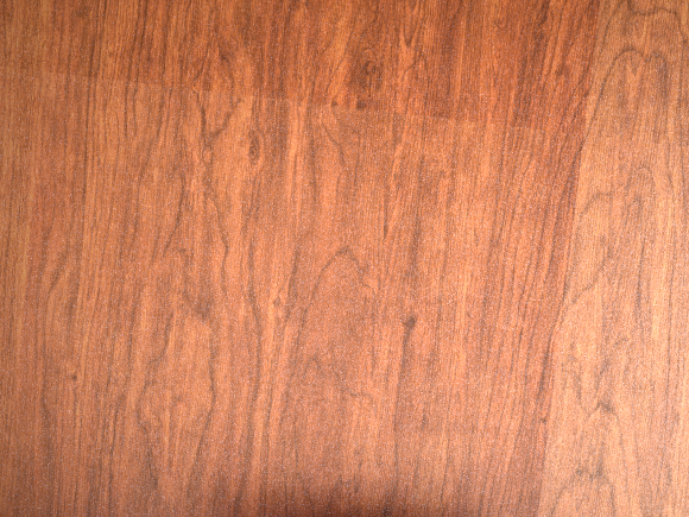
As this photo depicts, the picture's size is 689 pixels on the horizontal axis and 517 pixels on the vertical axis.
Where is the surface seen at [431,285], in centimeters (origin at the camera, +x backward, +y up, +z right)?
(-266, -7, 22)

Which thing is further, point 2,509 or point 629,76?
point 629,76

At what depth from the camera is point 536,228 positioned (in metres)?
2.69

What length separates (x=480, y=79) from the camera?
2.67m

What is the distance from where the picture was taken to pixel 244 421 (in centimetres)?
260

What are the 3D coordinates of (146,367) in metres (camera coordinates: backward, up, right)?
(-2.57, -0.27, -0.49)

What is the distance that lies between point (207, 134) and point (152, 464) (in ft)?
2.70

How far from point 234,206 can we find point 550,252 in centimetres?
80

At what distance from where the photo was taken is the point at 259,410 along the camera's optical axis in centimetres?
260

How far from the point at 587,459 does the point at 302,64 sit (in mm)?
1232

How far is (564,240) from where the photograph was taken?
2.70 meters

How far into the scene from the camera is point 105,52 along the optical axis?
255 cm

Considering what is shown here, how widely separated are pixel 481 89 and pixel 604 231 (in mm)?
473

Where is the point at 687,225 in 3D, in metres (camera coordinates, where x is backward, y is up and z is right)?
(-2.75, 0.08, 0.87)

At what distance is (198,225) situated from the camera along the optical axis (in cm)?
258

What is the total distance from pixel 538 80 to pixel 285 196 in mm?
696

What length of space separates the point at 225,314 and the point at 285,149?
17.0 inches

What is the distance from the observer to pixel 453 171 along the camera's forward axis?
105 inches

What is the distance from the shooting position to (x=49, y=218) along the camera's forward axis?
253 cm

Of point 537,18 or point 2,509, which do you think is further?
point 537,18
